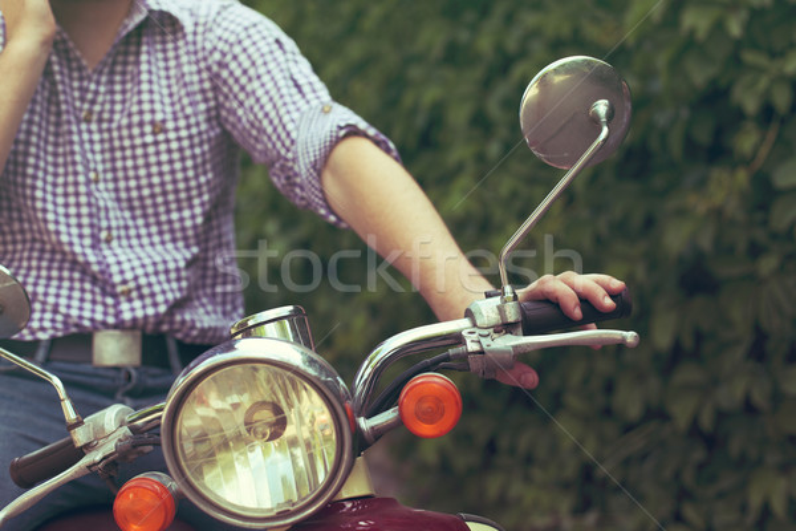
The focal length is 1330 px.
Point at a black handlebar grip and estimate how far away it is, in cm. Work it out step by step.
Location: (559, 320)
Edges: (523, 320), (632, 305)
Span in pixels = √((632 - 523)² + (320 - 305)²) = 110 px
True span ≈ 10.7 cm
Depth = focal length · true span / span in pixels = 1330 · 10.7 / 110 = 129.4 cm
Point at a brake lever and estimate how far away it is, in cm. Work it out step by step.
Location: (514, 345)
Edges: (467, 352), (637, 333)
Span in pixels = √((637 - 467)² + (352 - 333)²) = 171 px
True span ≈ 16.2 cm
Depth = focal length · true span / span in pixels = 1330 · 16.2 / 171 = 126.0 cm
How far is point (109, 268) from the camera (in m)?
1.722
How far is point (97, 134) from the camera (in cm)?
178.2
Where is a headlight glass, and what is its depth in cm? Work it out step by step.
Location: (256, 440)
Edges: (174, 421), (338, 458)
Span in pixels = √((338 - 174)² + (458 - 421)²) = 168 px
True span ≈ 15.0 cm
Depth = focal length · true span / span in pixels = 1330 · 15.0 / 168 = 118.8 cm
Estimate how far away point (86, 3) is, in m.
1.794
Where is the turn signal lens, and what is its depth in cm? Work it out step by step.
Location: (430, 405)
Edges: (422, 436), (437, 375)
Span in pixels = √((437 - 422)² + (436 - 375)²) = 63 px
True span ≈ 5.8 cm
Depth = focal length · true span / span in pixels = 1330 · 5.8 / 63 = 122.4 cm
